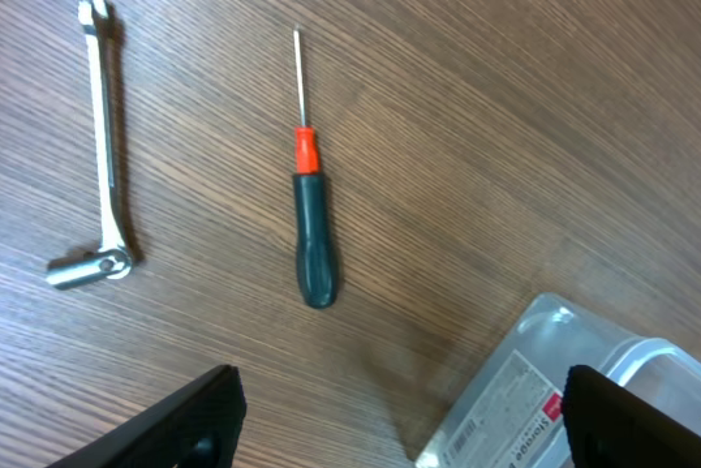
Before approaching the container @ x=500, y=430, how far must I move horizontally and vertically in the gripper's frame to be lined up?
5.3 cm to the right, 12.9 cm down
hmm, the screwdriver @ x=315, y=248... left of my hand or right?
left
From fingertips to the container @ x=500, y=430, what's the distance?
16.8 cm
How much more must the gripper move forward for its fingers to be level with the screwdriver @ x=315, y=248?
13.2 cm
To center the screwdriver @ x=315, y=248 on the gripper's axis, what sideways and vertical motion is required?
4.9 cm to the left, 3.5 cm down
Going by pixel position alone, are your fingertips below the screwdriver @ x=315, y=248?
yes
